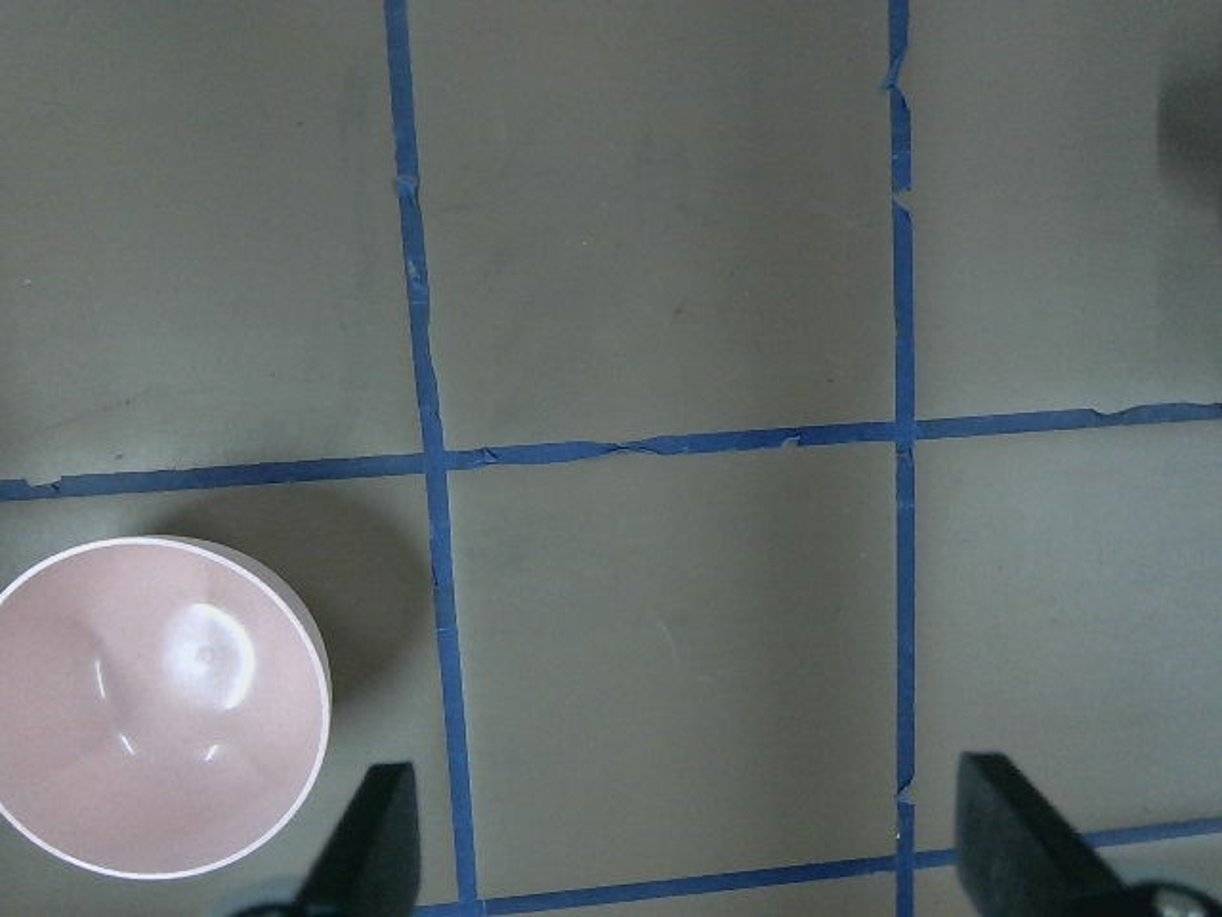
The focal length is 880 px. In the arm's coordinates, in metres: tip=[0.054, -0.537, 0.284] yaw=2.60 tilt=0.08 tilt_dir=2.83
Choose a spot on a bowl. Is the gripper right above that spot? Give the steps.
Bowl: pixel (167, 692)
Where the gripper would land: (595, 535)
Offset right in the picture ≈ -0.210 m
Offset up in the picture ≈ -0.072 m
Picture right, in the arm's axes = (cos(yaw), sin(yaw)) = (cos(2.60), sin(2.60)) = (-0.857, 0.516)
Picture up, in the arm's axes = (-sin(yaw), cos(yaw)) = (-0.516, -0.857)
Move = offset right × picture right + offset up × picture up = -0.210 × (-0.857, 0.516) + (-0.072) × (-0.516, -0.857) = (0.217, -0.047) m
New position = tip + move = (0.054, -0.537) + (0.217, -0.047) = (0.271, -0.584) m
Distance to move = √(0.217² + (-0.047)²) = 0.222 m
Lined up (within 0.02 m)? 0.222 ≥ 0.02, so no
